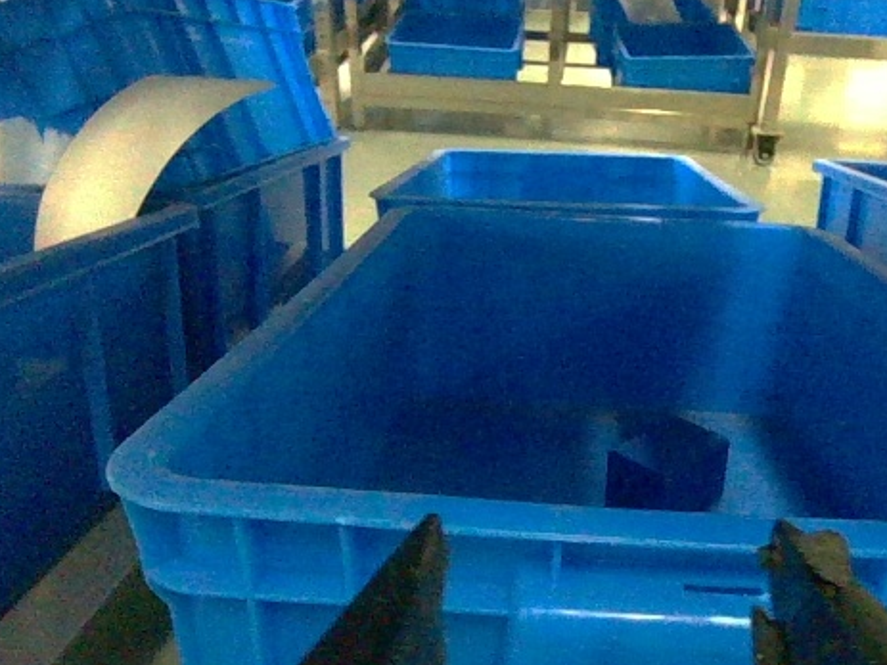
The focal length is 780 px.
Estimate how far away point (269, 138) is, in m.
0.76
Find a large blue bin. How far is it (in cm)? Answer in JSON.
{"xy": [474, 179], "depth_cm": 100.8}
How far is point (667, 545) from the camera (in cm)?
18.0
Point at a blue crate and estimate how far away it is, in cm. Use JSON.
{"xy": [585, 662], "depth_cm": 19.1}
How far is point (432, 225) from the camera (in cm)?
57.9
